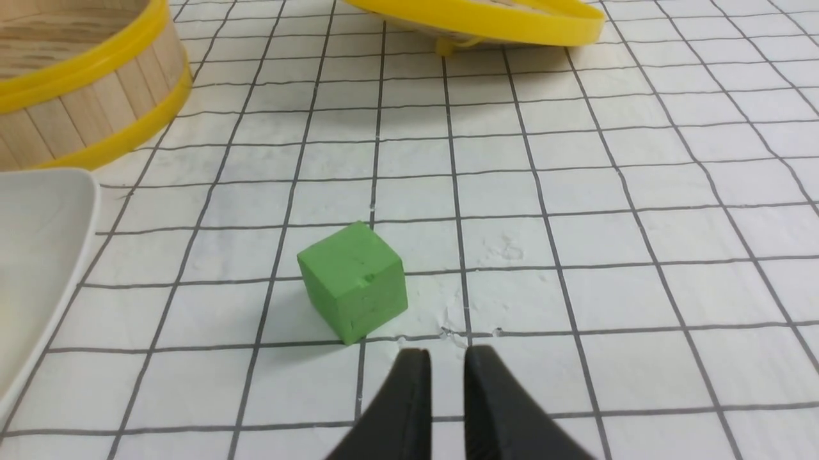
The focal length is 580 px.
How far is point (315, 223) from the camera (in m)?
0.322
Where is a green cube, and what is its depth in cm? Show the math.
Location: (350, 266)
Opposite edges: (328, 237), (383, 323)
Size in pixels = √((383 - 328)² + (323 - 237)²) = 102 px
Real size ≈ 4.7 cm
Distance = focal length × real size / size in pixels = 580 × 4.7 / 102 = 26.7 cm
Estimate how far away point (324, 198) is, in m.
0.338
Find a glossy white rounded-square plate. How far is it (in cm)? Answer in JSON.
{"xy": [49, 197], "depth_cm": 32.1}
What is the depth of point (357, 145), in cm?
37.4
